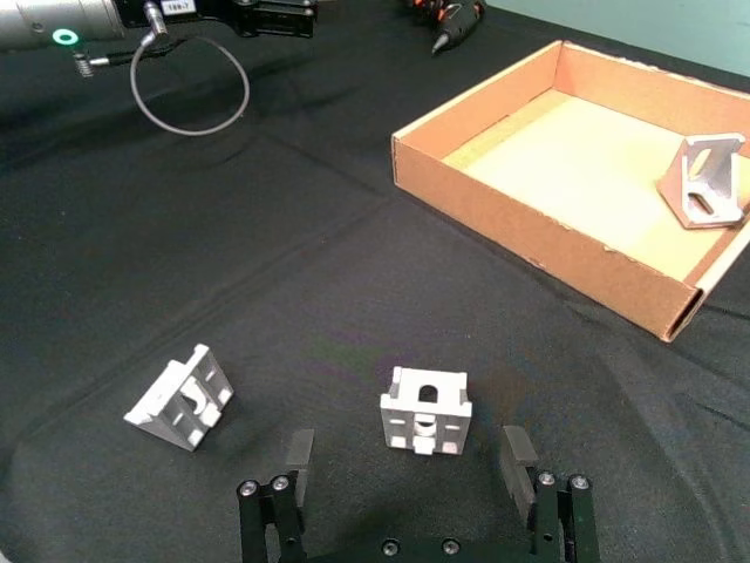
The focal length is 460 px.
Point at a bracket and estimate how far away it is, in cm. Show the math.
Position in the image: (699, 187)
Edges: (701, 135), (701, 228)
Size in pixels = 228 - 135 = 93 px
Actual size ≈ 5.6 cm
Distance from the camera = focal length * actual size / size in pixels = 460 * 5.6 / 93 = 27.7 cm
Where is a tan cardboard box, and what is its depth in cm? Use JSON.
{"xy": [547, 157], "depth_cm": 34.6}
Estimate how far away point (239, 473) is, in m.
0.20
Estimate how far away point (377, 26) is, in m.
0.54
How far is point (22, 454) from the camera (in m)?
0.22
